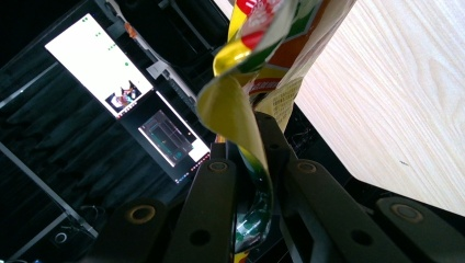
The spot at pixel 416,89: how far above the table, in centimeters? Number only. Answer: 0.0
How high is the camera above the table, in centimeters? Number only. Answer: 24.1
